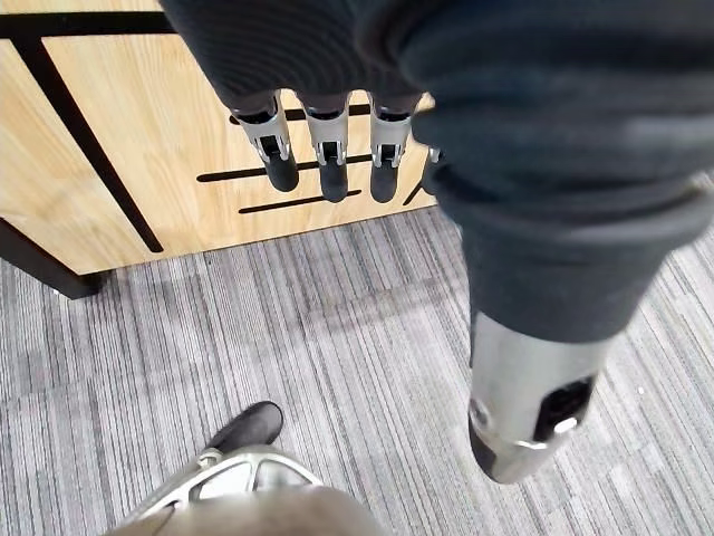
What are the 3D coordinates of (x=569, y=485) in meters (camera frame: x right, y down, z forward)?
(0.390, 0.398, 0.645)

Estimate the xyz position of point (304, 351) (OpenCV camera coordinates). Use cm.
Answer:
(-12.1, 14.2, 65.2)

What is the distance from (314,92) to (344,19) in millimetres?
22

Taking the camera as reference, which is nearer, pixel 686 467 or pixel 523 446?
pixel 523 446

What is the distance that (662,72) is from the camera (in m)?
0.047

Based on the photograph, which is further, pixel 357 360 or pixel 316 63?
pixel 357 360

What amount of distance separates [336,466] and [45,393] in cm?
50.2

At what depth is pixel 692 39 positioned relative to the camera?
0.043m

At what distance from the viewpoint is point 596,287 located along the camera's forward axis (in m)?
0.060

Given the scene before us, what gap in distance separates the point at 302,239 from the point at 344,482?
0.473 m

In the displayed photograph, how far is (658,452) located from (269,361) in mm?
858

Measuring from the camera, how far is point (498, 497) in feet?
2.032

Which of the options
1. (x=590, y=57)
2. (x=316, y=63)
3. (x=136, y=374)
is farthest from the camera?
(x=136, y=374)

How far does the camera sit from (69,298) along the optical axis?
1.984 feet

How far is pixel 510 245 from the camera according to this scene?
0.201ft

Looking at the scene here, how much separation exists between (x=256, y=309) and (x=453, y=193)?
64.4 cm

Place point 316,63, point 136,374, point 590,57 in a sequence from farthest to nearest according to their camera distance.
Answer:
point 136,374 → point 316,63 → point 590,57

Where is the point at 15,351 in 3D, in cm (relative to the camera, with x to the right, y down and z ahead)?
(-59.7, 12.5, 56.5)

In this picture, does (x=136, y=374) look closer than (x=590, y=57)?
No

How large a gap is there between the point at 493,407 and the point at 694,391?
1146mm

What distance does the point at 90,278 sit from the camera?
2.037 ft

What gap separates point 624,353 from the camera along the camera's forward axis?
82.1 cm

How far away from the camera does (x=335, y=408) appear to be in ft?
2.049
